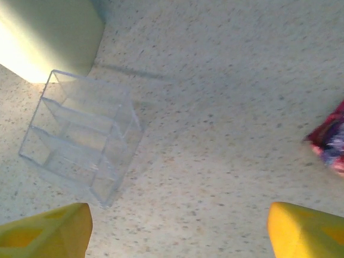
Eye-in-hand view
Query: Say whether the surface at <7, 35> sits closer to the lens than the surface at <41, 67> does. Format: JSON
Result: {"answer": true}
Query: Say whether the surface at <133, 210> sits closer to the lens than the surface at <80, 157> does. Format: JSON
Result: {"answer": true}
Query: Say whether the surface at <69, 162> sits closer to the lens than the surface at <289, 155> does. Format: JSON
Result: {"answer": false}
